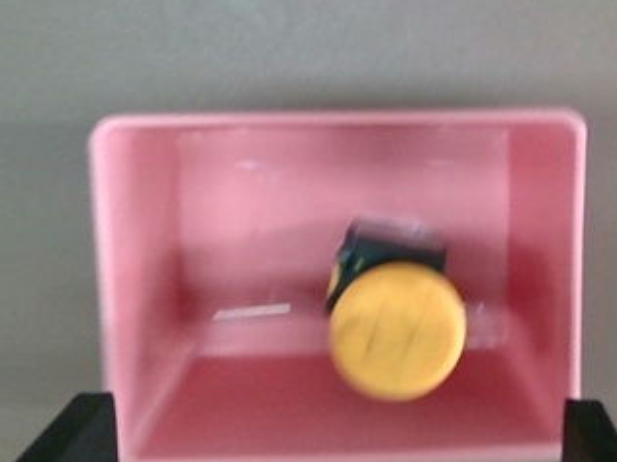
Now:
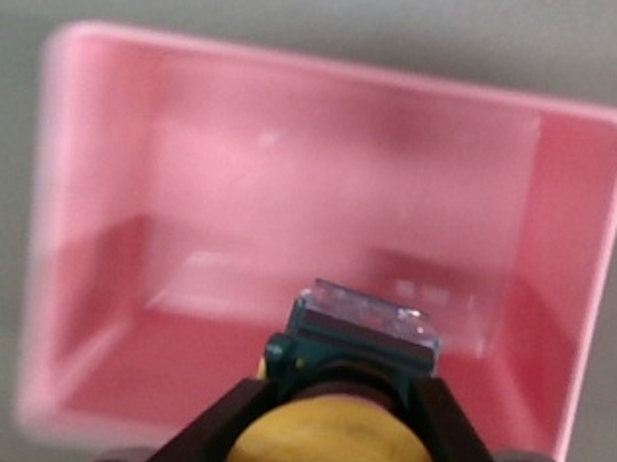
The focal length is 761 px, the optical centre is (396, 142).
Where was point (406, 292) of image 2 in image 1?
hidden
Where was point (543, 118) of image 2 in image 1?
[508, 130]
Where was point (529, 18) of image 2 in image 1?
[482, 47]
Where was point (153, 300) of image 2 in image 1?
[201, 346]
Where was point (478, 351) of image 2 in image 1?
[492, 344]
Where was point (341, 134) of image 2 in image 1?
[339, 175]
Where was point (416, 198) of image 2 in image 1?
[413, 219]
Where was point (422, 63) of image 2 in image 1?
[397, 102]
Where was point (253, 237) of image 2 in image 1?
[278, 279]
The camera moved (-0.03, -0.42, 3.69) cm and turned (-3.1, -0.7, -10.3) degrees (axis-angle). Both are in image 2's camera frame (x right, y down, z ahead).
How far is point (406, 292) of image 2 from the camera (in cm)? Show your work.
Match in image 1: hidden, so can't triangulate
Depth by eye ≈ 26.5 cm
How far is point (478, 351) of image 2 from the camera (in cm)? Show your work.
Match in image 1: (492, 344)
Lens distortion: small
Without the rotation = (492, 344) rotated by (3.1, 0.7, 10.3) degrees = (466, 315)
Parallax in y = 315 - 351 = -36 px
Pixels from centre = 315 - 142 = 173 px
Depth = (focal length * move down - pixels from centre * move ahead) / parallax = (761 * (-0.42) - 173 * 3.69) / (-36) = (-319.62 - 638.37) / (-36) = -957.99 / (-36) = 26.6 cm
